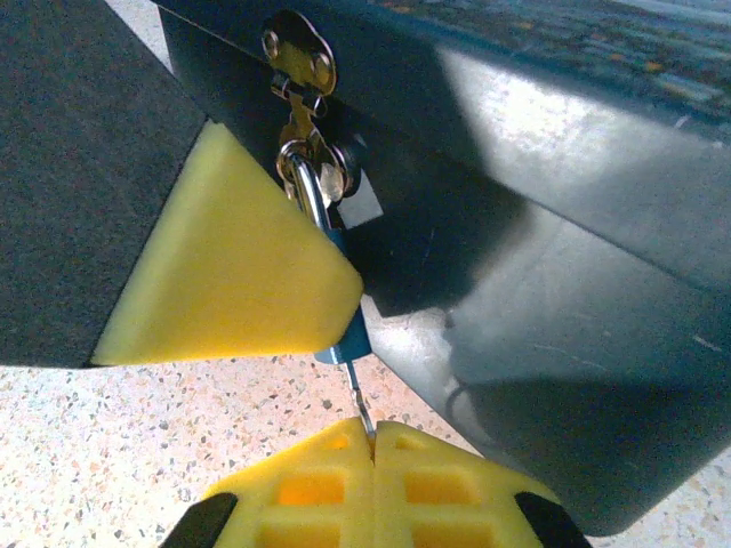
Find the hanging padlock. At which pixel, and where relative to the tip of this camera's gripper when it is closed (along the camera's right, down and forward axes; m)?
(346, 333), offset (-0.006, -0.023, 0.001)

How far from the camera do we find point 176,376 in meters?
0.19

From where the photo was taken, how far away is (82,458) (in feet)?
0.61

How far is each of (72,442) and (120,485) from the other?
1.39 inches

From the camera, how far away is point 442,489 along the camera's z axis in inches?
2.83

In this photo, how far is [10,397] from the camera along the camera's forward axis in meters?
0.21

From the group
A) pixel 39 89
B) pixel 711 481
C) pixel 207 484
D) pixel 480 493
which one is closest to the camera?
pixel 39 89

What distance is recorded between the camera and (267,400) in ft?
0.57

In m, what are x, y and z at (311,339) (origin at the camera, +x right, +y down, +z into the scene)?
(-0.011, 0.012, 0.085)

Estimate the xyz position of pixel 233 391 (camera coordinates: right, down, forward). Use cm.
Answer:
(-5.4, 4.6, 18.1)

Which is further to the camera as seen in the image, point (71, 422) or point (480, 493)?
point (71, 422)

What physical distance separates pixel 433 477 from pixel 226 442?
12.3 cm

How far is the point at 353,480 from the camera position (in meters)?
0.07

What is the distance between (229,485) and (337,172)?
5.9 cm

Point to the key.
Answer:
[358, 402]

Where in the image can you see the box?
(548, 227)

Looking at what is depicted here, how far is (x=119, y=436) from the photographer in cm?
18.5

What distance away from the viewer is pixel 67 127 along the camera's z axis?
0.05 m

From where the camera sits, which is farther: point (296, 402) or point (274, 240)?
point (296, 402)

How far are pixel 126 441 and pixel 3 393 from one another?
0.08m
